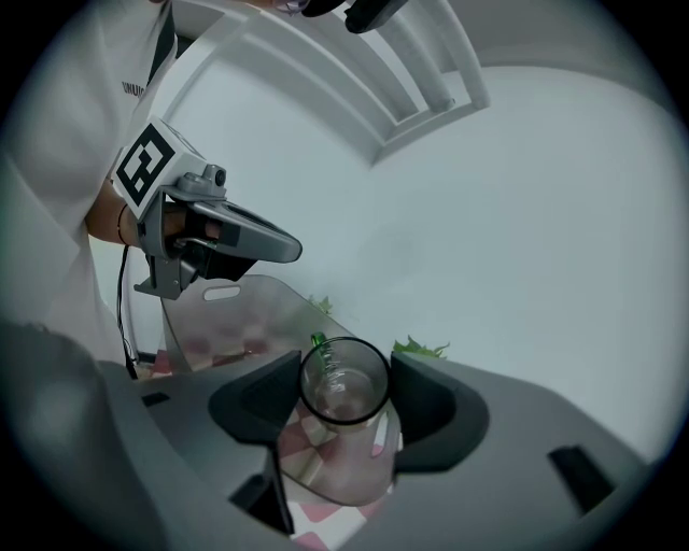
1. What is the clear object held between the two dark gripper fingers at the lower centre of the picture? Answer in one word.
Cup
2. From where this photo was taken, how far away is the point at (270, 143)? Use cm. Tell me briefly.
Somewhere near 49 centimetres.
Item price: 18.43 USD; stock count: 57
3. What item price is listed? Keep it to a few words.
18.43 USD
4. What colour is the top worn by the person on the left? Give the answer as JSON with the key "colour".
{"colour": "white"}
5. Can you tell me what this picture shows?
A gripper holds a clear cup over a pink-and-white checked surface, while a person in a white top holds another gripper on the left, with white walls behind.
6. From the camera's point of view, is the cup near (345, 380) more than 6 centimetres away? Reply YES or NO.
YES
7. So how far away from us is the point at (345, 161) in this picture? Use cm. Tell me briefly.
66 centimetres or so.
